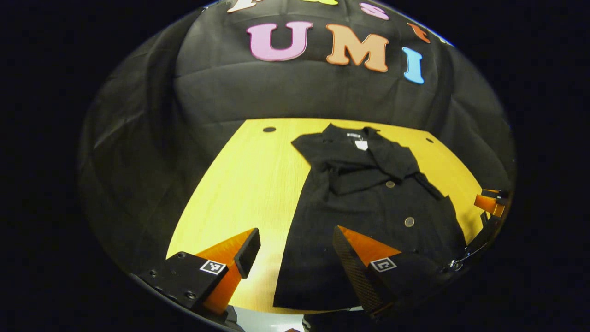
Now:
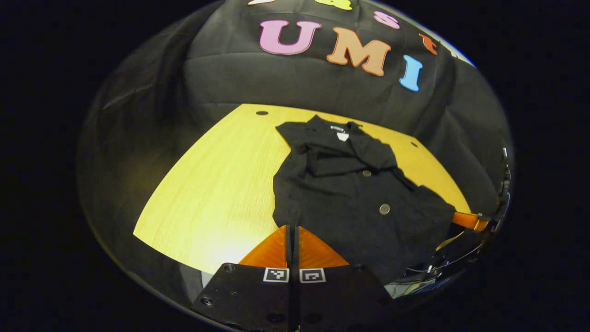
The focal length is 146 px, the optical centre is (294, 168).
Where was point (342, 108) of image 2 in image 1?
[352, 112]
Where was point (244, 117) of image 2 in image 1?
[252, 136]
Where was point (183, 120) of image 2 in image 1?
[186, 143]
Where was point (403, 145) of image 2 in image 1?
[419, 143]
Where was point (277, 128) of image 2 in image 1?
[293, 143]
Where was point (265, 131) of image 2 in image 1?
[278, 149]
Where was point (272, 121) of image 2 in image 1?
[283, 137]
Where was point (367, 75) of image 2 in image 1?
[370, 73]
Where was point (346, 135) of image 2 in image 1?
[365, 143]
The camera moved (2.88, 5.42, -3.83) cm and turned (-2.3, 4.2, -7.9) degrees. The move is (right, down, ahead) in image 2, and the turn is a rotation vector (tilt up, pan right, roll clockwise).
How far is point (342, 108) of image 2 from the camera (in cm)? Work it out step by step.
Same point in image 1: (352, 112)
Lens distortion: too large to triangulate
Depth by eye ≈ 69.2 cm
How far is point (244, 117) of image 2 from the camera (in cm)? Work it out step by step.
Same point in image 1: (252, 136)
Lens distortion: too large to triangulate
Depth by eye ≈ 51.0 cm
